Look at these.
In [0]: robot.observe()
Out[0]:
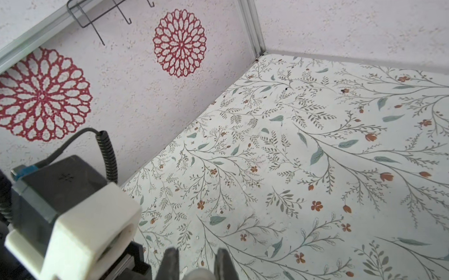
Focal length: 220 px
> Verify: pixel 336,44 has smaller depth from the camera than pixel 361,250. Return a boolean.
false
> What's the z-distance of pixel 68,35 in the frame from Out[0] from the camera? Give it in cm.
about 44.2 centimetres
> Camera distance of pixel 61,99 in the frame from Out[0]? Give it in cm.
about 47.6 centimetres
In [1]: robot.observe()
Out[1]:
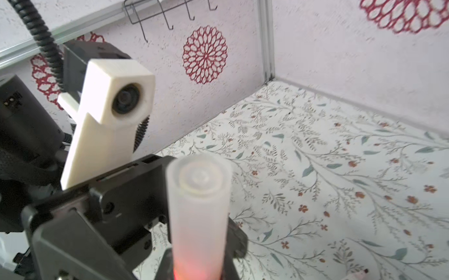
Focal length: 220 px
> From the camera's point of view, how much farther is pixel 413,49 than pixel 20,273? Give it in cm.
about 21.1 centimetres
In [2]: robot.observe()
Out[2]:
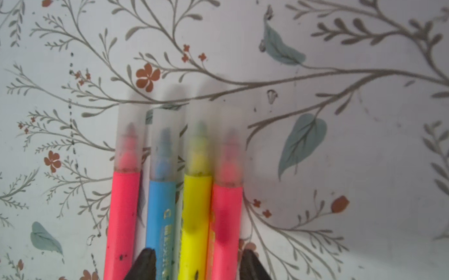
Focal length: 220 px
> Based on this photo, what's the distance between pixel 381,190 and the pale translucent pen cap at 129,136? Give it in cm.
about 12.5 centimetres
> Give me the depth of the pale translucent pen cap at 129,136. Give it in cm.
about 11.6 centimetres
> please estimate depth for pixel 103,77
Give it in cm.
about 12.9 centimetres
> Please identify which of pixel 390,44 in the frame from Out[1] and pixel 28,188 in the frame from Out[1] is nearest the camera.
pixel 28,188 in the frame from Out[1]
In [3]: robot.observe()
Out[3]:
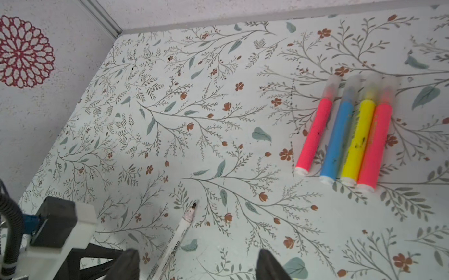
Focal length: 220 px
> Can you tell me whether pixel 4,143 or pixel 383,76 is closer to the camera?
pixel 383,76
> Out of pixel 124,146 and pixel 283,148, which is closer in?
pixel 283,148
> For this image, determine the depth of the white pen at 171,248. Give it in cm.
about 30.6 centimetres
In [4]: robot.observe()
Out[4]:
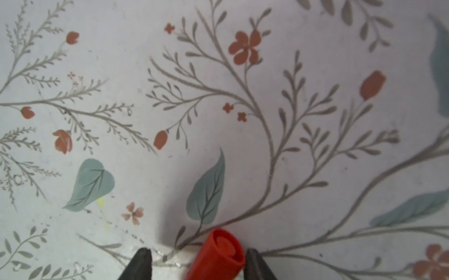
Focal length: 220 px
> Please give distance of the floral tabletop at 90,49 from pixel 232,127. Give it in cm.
about 7.3 centimetres
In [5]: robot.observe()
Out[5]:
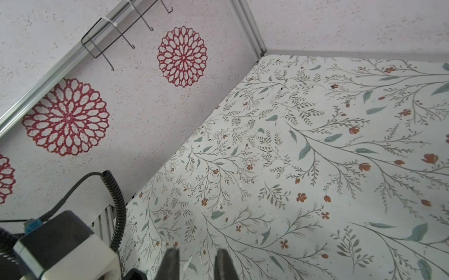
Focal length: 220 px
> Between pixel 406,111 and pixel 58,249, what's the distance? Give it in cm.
about 49.3 centimetres
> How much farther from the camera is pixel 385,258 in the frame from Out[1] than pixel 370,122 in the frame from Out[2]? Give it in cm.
26.0 centimetres
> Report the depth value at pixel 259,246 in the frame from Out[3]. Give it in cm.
about 26.9 centimetres
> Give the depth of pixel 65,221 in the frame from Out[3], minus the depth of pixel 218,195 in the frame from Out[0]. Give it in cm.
-26.4 centimetres
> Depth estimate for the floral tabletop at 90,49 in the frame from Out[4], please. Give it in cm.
about 9.3 centimetres
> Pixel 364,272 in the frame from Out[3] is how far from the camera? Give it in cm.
about 22.8 centimetres
